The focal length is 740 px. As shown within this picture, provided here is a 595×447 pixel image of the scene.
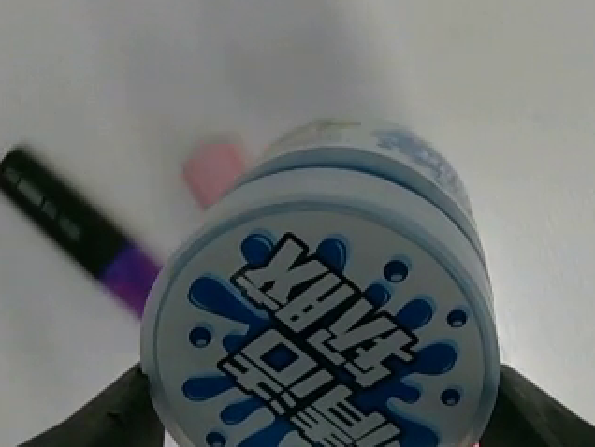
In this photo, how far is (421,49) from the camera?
13.62 inches

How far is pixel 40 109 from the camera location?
1.202 feet

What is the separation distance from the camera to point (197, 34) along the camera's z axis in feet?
1.170

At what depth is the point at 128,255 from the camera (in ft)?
1.153

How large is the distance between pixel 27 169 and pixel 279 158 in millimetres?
253

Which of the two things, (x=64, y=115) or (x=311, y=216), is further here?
(x=64, y=115)

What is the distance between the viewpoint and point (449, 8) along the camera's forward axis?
1.128ft

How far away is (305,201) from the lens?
0.120 metres

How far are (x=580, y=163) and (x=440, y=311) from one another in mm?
248

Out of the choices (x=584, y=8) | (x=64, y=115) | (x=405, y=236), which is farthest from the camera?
(x=64, y=115)

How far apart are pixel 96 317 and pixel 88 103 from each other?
104mm

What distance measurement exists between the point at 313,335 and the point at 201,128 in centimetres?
24.5

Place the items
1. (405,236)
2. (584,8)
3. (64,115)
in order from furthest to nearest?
(64,115) > (584,8) > (405,236)

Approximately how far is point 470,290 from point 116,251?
25.7 centimetres

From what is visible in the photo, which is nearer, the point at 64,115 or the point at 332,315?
the point at 332,315

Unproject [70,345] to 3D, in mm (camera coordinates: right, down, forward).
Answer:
(-113, 61, 370)

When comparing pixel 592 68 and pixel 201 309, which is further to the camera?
pixel 592 68

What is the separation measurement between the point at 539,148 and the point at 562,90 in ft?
0.093

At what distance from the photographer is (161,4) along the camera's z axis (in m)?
0.358

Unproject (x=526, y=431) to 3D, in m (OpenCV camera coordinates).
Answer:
(0.034, 0.031, 0.107)

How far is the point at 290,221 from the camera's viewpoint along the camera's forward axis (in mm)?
121

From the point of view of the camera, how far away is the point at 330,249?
12.1 centimetres

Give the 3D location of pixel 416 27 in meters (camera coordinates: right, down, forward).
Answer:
(0.056, -0.091, 0.346)
